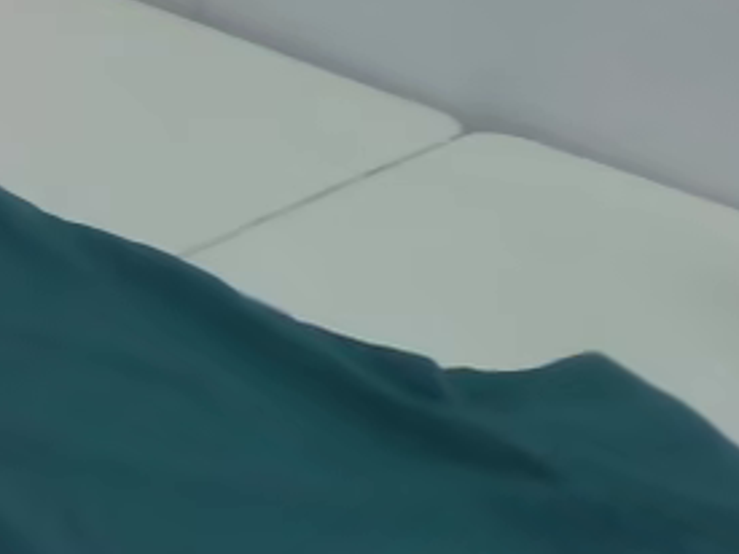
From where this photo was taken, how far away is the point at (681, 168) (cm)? 85.6 centimetres
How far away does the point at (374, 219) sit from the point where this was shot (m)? 0.734 metres
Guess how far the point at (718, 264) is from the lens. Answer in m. 0.766 metres
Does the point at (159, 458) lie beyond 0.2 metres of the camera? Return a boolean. true
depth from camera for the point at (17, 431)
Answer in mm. 495 millimetres
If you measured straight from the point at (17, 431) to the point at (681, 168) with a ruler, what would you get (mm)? 460 millimetres
